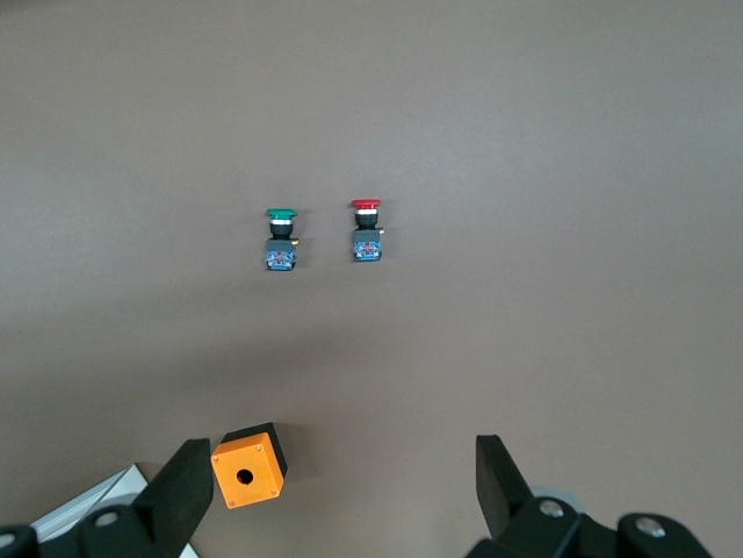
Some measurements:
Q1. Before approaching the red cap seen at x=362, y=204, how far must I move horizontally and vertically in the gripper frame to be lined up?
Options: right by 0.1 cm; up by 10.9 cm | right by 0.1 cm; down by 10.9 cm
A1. right by 0.1 cm; up by 10.9 cm

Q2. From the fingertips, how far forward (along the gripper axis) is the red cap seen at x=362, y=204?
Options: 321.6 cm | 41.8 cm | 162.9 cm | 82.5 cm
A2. 41.8 cm

